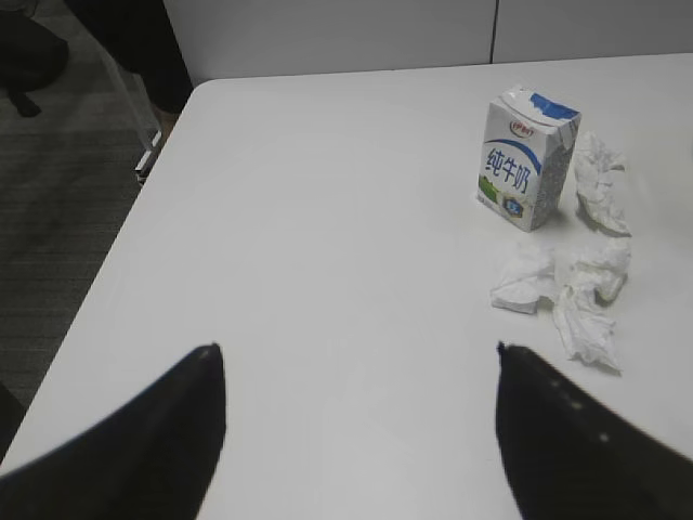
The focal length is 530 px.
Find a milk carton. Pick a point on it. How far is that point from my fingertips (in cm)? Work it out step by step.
Where the fingertips would meet: at (356, 382), depth: about 12.0 cm
Milk carton: at (525, 161), depth: about 45.0 cm
Ahead = object depth - fingertip depth = 45.0 - 12.0 = 33.0 cm
Right of the fingertips: about 14.8 cm
Down from the fingertips: about -9.9 cm
Distance = sqrt(ahead^2 + right^2 + down^2) = sqrt(33.0^2 + 14.8^2 + (-9.9)^2) = 37.5 cm
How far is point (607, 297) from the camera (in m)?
0.413
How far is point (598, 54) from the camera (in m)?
0.711
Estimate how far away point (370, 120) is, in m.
0.621
